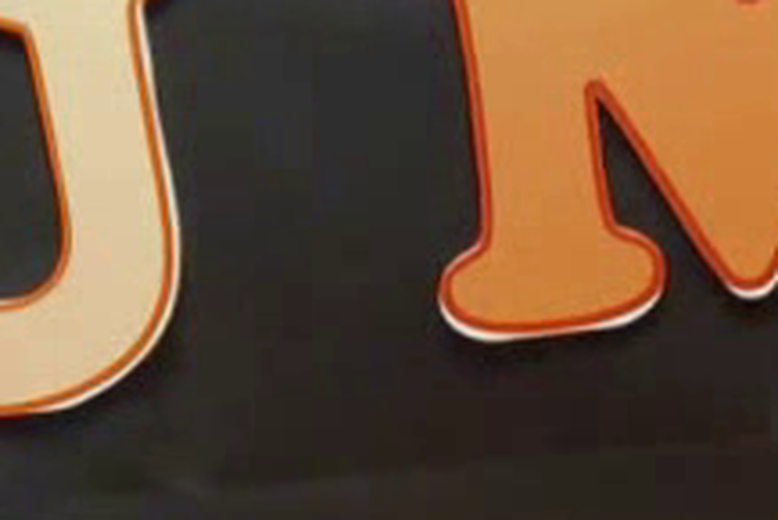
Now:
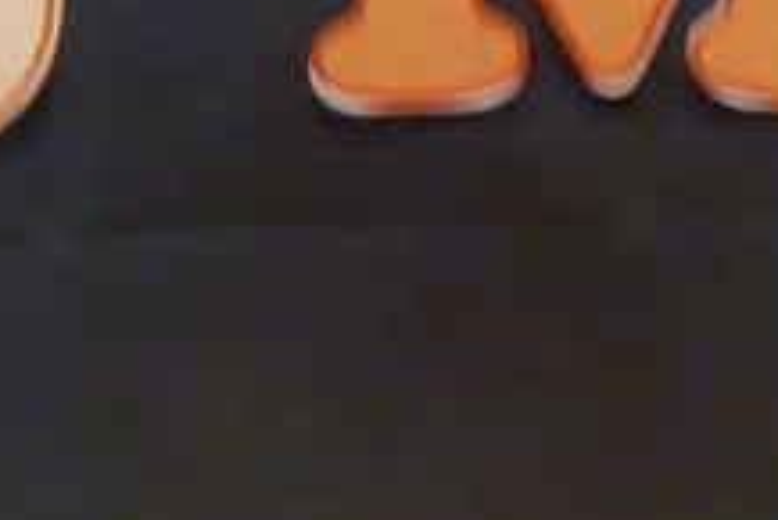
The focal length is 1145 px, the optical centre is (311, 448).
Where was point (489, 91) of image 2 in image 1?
[628, 309]
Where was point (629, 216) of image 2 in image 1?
out of view
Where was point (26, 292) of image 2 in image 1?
out of view
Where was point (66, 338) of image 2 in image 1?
out of view
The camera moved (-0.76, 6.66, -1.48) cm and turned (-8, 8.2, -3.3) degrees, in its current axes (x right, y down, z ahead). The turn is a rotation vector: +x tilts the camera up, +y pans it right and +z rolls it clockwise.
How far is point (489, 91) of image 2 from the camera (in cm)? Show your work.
Match in image 1: (628, 309)
Lens distortion: too large to triangulate
Estimated depth ≈ 64.4 cm
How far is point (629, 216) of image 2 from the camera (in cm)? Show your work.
Match in image 1: out of view, so can't triangulate
Estimated depth ≈ 67.1 cm
